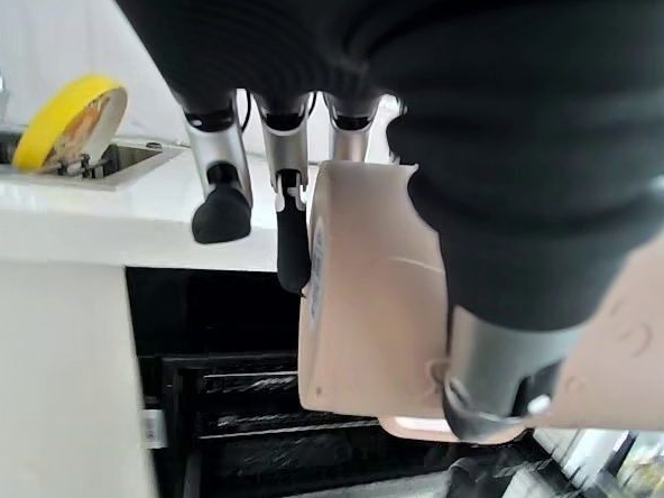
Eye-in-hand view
Which of these two is further from the camera: pixel [633, 427], pixel [339, 8]?
The farther one is pixel [633, 427].
Of pixel [223, 491] and pixel [517, 429], which one is farther from the camera?
I think pixel [223, 491].
Please compare pixel [119, 278] and pixel [224, 241] and say which is nearer to the camera.
Pixel [224, 241] is closest.
From where this photo was taken, how far away is pixel [460, 451]? Use inches.
I'd say 20 inches.
Please estimate how far pixel [223, 491] lies from pixel [224, 241]. Use inches.
That's roughly 17 inches.
If you measured straight from pixel [633, 427] to pixel [460, 451] with a ruler, what would you get? Use inches.
Looks like 19 inches.
